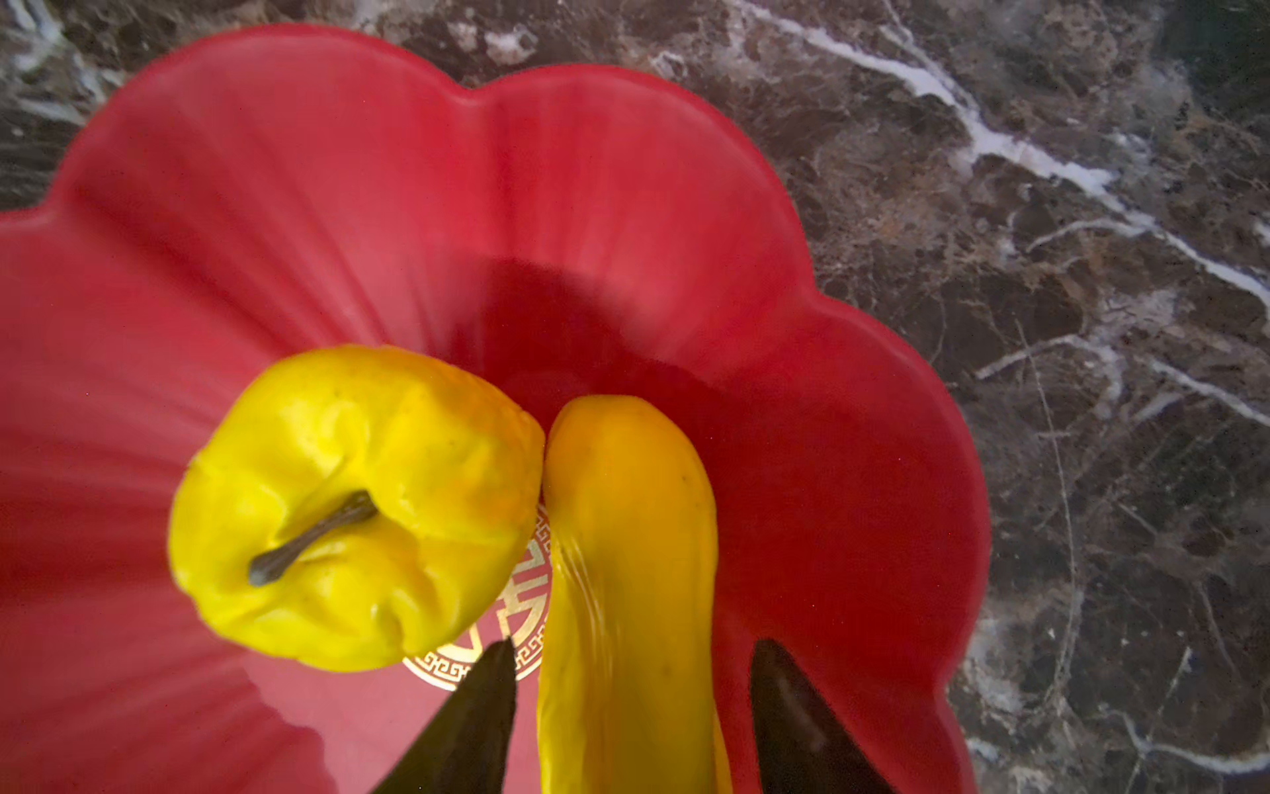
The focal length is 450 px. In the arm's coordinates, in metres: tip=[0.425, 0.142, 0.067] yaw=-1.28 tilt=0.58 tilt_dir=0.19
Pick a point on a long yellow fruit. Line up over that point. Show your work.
Long yellow fruit: pixel (624, 521)
Going straight down, the gripper lands at: (626, 660)
Gap right in the picture ≈ 0.000 m
Gap up in the picture ≈ 0.027 m
Picture right, in the arm's axes = (cos(yaw), sin(yaw)) = (cos(-1.28), sin(-1.28)) = (0.287, -0.958)
Picture up, in the arm's axes = (-sin(yaw), cos(yaw)) = (0.958, 0.287)
Move = gap right × picture right + gap up × picture up = 0.000 × (0.287, -0.958) + 0.027 × (0.958, 0.287) = (0.026, 0.008) m
Goal = tip + move = (0.425, 0.142) + (0.026, 0.008) = (0.451, 0.150) m
Distance to move = √(0.026² + 0.008²) = 0.027 m
Lined up before moving (within 0.02 m)? 0.027 ≥ 0.02, so no
